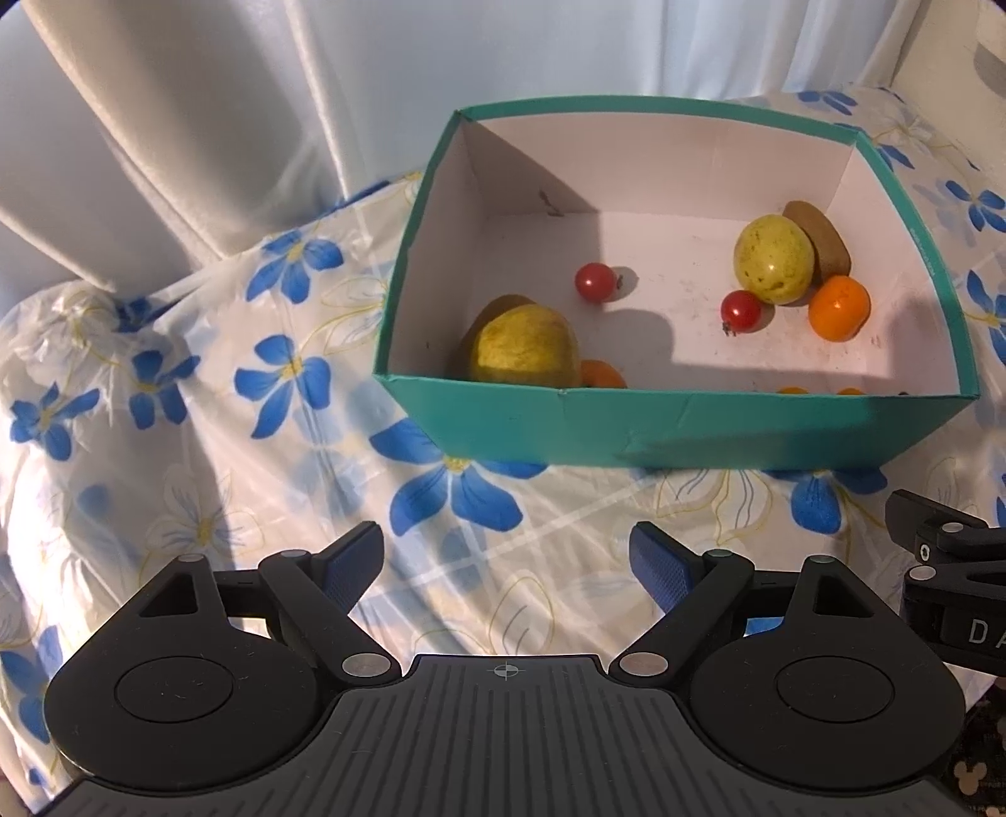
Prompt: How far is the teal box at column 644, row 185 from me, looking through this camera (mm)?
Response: 305 mm.

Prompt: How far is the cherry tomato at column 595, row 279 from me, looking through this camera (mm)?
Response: 291 mm.

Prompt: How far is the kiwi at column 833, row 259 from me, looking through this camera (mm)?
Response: 251 mm.

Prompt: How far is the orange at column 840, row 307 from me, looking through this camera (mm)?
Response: 235 mm.

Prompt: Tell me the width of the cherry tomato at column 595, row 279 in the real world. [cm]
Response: 2.7 cm.

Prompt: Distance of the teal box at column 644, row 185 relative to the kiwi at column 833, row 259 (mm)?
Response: 147 mm.

